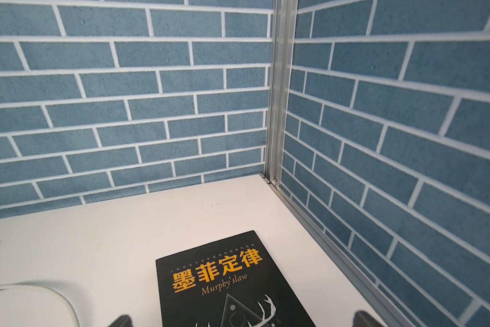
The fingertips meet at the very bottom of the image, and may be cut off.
Input: How far are the pincers' tips from the black book at (225, 297) (millimeters)?
Output: Something like 180 mm.
